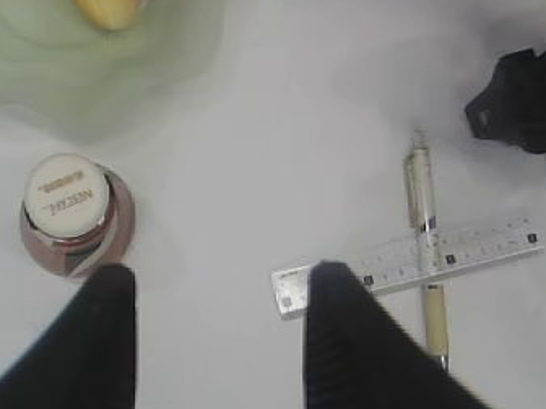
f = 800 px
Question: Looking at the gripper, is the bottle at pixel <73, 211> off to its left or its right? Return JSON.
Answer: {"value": "left"}

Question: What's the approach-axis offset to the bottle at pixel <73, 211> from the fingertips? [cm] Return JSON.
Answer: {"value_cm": 17.1}

